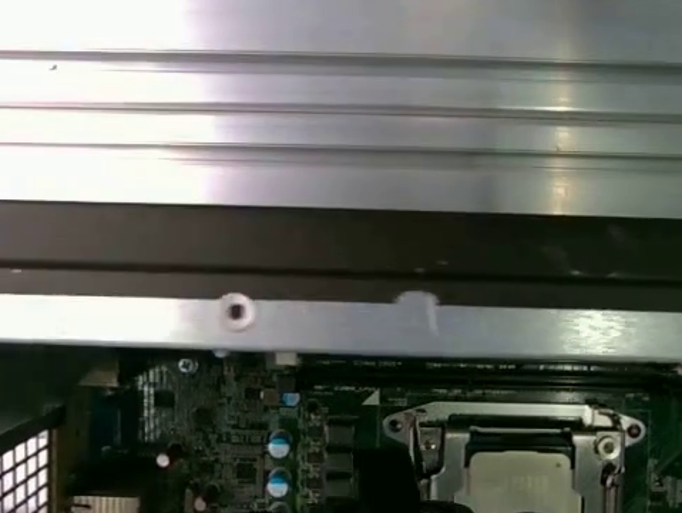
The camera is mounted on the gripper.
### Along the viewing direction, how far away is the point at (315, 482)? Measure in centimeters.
About 22.0 centimeters

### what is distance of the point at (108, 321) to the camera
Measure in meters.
About 0.073 meters

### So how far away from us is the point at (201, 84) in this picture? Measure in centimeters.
About 24.4 centimeters

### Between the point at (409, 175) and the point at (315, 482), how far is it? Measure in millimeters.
About 134 millimeters

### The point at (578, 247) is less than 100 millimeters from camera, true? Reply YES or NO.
YES

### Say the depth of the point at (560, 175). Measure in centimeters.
About 25.2 centimeters

